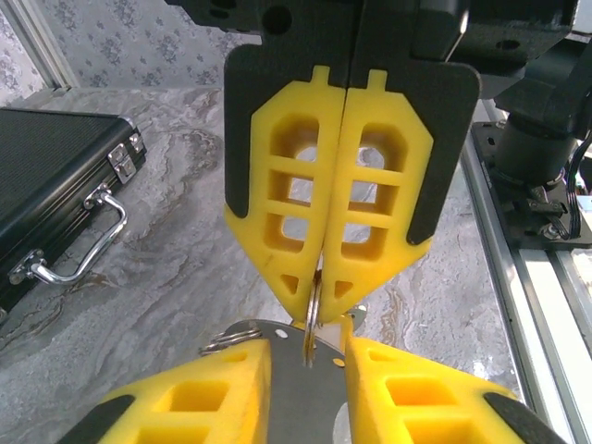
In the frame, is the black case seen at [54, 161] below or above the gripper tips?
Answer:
above
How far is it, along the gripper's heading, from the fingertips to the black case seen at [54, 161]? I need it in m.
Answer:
0.280
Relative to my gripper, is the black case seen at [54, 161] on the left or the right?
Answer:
left
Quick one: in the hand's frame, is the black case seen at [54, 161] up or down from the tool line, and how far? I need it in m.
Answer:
0.028 down
